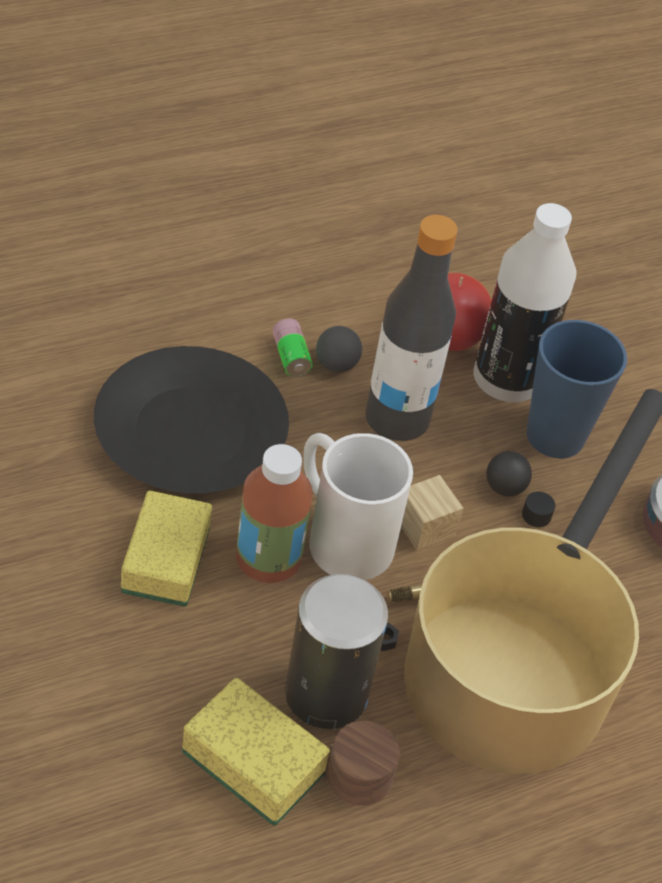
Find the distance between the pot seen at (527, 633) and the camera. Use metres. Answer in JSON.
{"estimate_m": 1.38}
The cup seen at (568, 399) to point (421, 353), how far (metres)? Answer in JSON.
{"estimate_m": 0.13}
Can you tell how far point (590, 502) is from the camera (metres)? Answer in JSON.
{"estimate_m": 1.35}
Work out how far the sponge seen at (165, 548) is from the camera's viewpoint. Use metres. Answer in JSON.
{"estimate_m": 1.36}
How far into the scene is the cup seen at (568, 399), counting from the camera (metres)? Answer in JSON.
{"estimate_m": 1.44}
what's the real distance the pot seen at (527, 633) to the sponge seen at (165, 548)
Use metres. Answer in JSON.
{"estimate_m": 0.30}
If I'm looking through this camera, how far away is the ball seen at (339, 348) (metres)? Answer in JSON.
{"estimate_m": 1.52}
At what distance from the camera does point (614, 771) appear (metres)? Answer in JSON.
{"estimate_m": 1.31}
